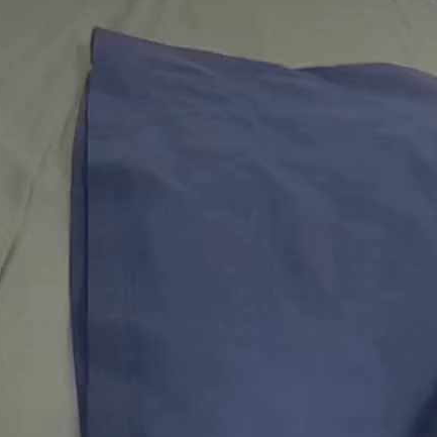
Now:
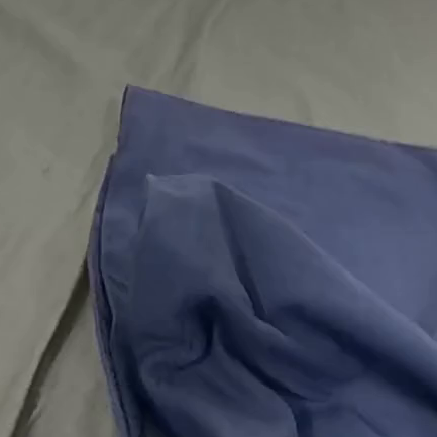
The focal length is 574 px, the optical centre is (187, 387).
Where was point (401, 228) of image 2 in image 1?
[324, 294]
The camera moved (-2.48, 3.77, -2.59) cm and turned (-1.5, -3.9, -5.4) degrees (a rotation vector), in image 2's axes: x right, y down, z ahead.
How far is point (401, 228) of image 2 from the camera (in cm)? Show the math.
Same point in image 1: (324, 294)
Lens distortion: too large to triangulate
Depth ≈ 26.1 cm
